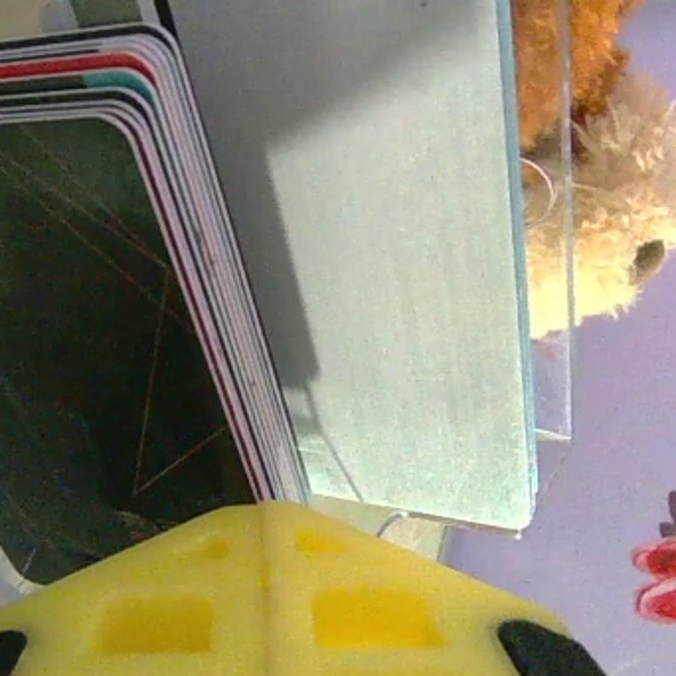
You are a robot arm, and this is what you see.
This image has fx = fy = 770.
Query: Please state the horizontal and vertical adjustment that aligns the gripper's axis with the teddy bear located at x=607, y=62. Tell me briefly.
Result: You'd move 7.9 cm right and 3.7 cm up.
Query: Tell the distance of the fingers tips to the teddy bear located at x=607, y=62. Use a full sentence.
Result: The separation between the fingertips and the teddy bear located at x=607, y=62 measures 13.5 cm.
